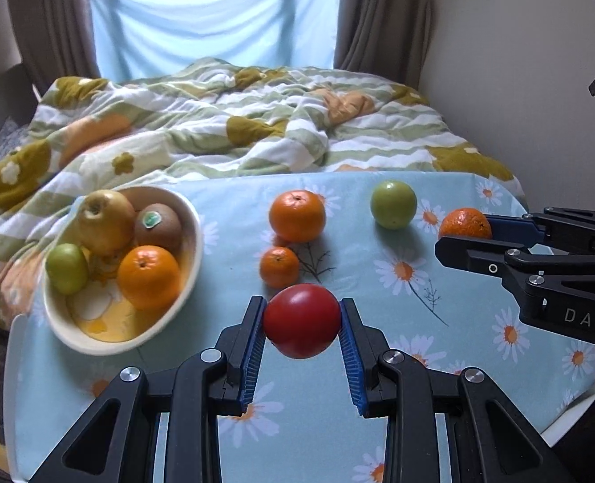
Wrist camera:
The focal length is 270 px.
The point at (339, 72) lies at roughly 42.4 in from the camera.
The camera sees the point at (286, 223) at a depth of 10.3 in.
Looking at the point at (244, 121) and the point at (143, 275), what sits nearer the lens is the point at (143, 275).
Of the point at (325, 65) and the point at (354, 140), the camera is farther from the point at (325, 65).
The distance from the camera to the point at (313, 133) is 25.4 in.
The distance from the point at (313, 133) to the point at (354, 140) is 6.7 in.
